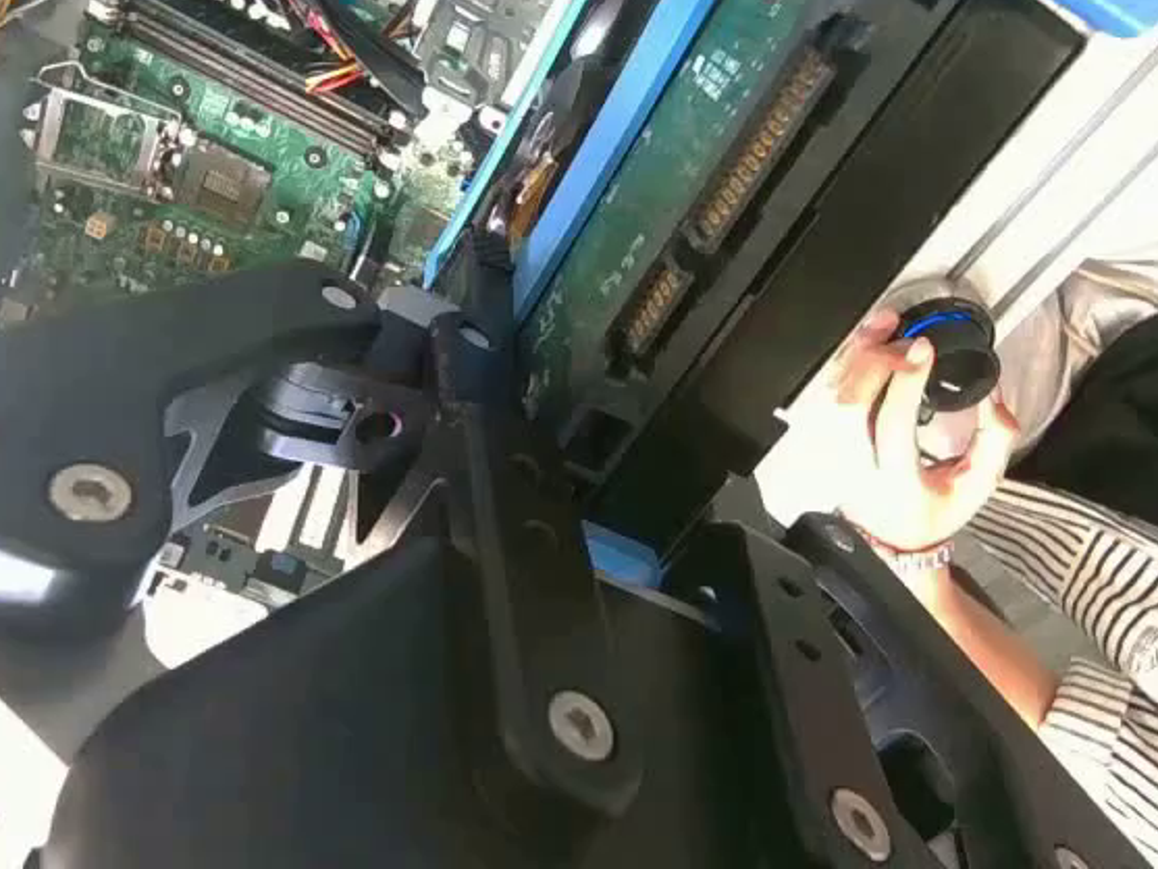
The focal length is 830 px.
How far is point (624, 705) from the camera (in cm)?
6.6
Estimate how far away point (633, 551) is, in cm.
11.3
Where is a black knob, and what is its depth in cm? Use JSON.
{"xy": [955, 323], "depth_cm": 46.0}
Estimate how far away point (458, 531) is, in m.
0.082
